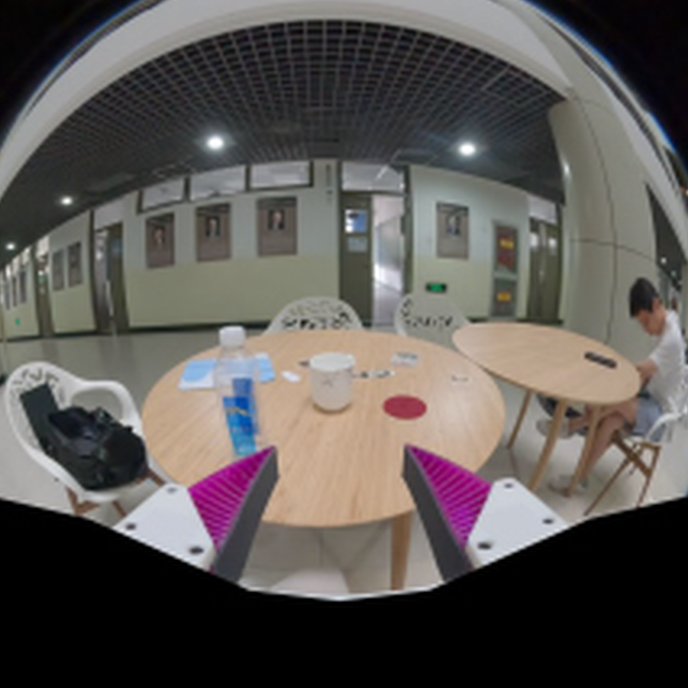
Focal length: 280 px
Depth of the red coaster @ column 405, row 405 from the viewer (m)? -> 0.58 metres
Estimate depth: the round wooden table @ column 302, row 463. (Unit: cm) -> 40 centimetres
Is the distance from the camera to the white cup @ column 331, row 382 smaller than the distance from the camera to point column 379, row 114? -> yes
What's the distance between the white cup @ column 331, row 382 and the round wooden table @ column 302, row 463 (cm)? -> 17 centimetres
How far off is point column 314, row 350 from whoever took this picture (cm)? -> 93 centimetres
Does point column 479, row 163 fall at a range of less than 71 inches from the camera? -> no
